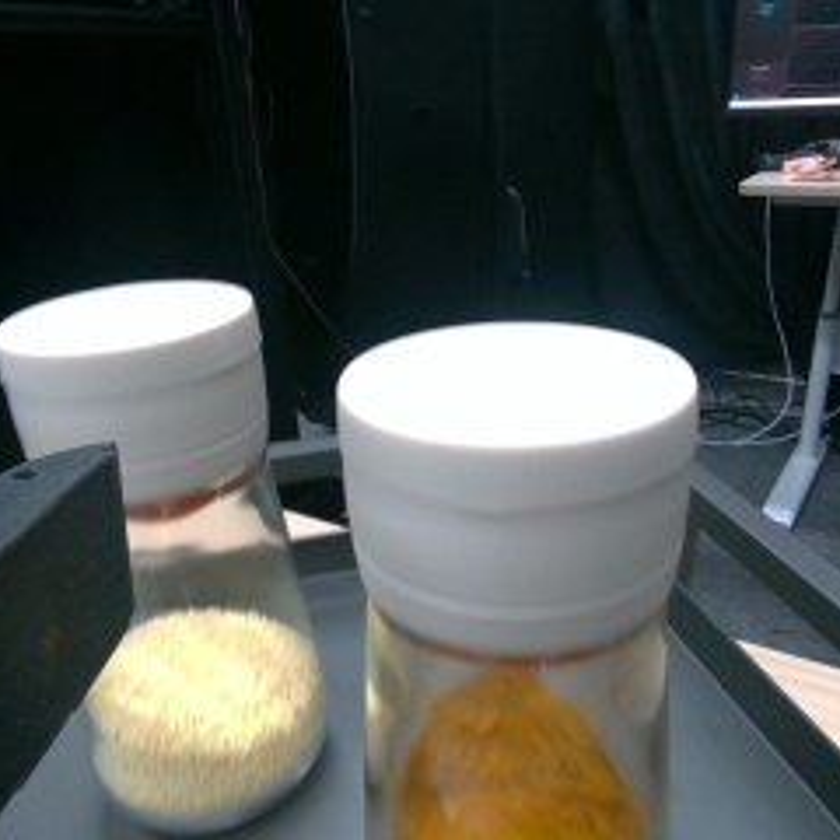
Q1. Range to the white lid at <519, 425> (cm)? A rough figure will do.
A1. 10 cm from the camera.

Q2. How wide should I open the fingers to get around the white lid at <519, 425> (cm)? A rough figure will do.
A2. The white lid at <519, 425>: about 5 cm.

